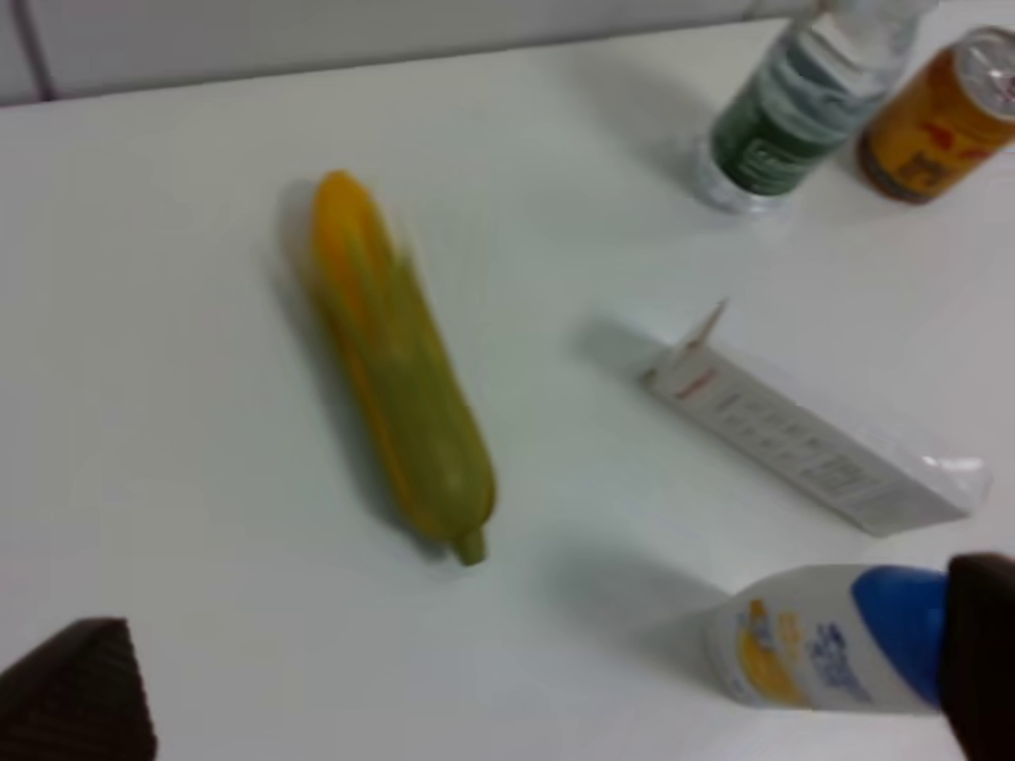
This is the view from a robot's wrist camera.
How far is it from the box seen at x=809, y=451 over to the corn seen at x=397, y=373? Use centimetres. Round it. 19 cm
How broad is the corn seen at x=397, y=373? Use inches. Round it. 2 in
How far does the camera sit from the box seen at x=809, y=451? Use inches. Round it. 17 in
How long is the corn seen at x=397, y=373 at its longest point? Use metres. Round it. 0.18 m
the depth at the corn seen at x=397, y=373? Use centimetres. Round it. 39 cm
